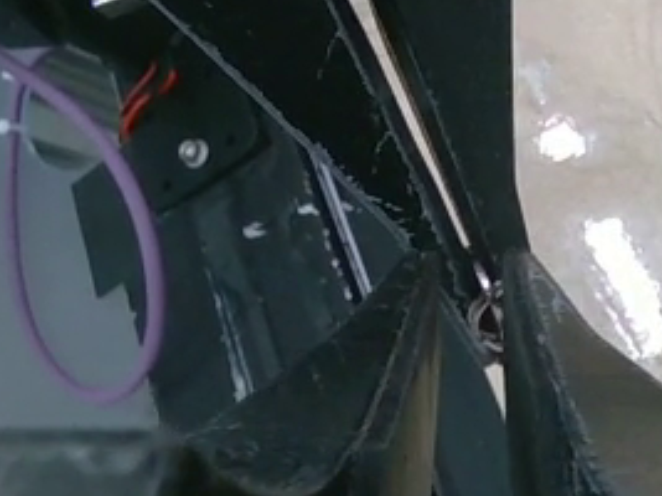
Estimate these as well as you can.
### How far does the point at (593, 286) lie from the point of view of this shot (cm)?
35.2 cm

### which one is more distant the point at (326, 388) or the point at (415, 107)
The point at (415, 107)

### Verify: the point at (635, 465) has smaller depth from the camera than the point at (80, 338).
Yes

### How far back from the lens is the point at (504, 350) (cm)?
15.0 cm

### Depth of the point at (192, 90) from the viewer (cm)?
47.6 cm

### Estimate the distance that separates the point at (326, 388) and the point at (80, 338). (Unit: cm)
42.1 cm

